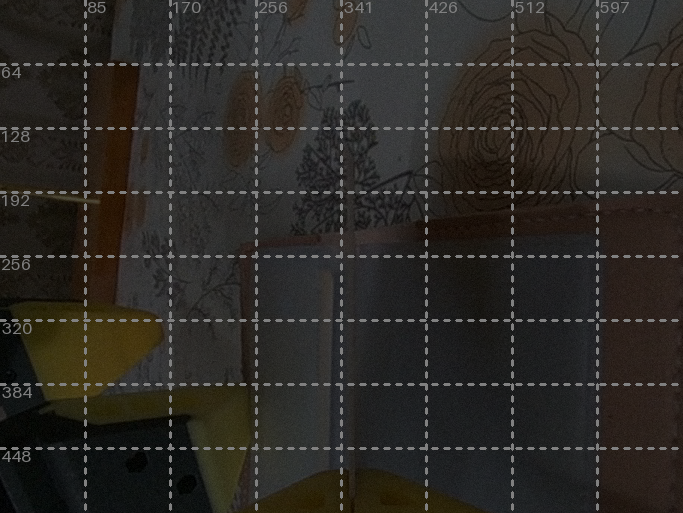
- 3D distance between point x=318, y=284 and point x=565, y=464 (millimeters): 84
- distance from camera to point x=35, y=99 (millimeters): 582
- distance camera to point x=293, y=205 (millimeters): 192
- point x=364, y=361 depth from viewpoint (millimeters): 144
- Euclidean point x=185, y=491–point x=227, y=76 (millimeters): 173
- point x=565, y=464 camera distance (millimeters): 92
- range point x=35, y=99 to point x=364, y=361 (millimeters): 567
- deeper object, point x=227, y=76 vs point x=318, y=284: point x=227, y=76
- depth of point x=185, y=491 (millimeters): 160
